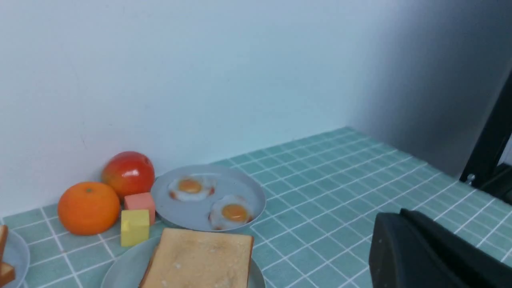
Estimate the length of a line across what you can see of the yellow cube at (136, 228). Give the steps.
Physical span ≈ 3.7 cm
Opposite edges: (121, 228), (149, 228)
Span in the image = 149 − 121 = 28 px
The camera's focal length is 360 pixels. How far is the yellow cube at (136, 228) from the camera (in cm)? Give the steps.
Depth = focal length × physical span / span in the image = 360 × 3.7 / 28 = 47.6 cm
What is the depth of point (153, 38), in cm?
53.6
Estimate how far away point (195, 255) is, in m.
0.43
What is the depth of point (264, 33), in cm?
66.5
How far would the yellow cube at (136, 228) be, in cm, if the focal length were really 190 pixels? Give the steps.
Depth = focal length × physical span / span in the image = 190 × 3.7 / 28 = 25.1 cm
